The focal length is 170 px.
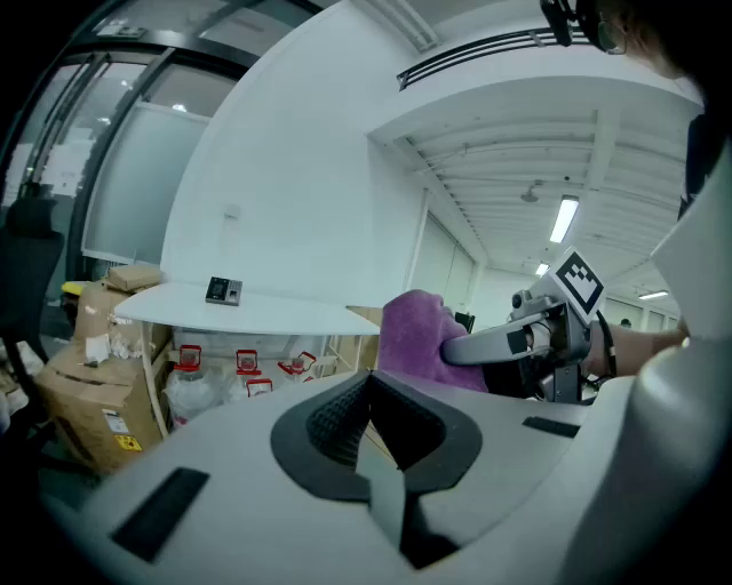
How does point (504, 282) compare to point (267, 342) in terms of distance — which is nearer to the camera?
point (267, 342)

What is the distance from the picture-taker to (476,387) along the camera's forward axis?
0.157 metres

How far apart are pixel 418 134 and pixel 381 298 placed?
1974 millimetres

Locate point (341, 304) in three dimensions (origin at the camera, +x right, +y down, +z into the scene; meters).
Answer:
(-0.257, 0.122, 1.636)

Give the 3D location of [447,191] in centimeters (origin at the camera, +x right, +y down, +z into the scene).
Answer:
(128.8, -163.4, 242.2)

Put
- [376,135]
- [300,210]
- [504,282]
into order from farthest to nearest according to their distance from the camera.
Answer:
[504,282] → [376,135] → [300,210]

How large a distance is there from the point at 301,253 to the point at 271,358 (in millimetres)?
785

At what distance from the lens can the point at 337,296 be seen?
158.7 centimetres

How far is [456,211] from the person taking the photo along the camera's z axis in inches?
109.33

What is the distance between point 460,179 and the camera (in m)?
2.056

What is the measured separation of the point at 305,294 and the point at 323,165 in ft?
3.533

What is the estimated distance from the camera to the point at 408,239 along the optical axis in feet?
7.143

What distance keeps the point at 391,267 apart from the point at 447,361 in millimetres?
1936

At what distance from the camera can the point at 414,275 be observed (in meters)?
2.703

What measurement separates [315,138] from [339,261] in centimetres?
106.5

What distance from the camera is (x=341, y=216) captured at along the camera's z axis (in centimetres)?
143.3

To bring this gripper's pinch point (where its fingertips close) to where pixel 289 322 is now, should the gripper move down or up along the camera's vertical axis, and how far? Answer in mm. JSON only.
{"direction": "down", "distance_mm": 79}

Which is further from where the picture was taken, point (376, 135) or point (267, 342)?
point (376, 135)

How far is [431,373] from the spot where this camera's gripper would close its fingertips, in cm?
7.9

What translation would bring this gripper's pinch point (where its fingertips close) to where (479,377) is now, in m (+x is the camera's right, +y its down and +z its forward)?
(0.115, 0.041, 0.049)

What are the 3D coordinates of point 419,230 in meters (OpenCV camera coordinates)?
(0.705, -0.855, 2.259)

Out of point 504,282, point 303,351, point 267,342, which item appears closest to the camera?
point 267,342

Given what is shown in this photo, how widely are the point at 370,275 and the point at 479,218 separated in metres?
2.803

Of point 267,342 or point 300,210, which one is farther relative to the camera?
point 300,210

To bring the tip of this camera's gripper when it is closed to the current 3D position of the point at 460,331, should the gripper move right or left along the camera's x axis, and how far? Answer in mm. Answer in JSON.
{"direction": "right", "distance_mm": 89}

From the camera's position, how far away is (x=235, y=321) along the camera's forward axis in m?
0.542

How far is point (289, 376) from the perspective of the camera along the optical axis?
2.524 feet
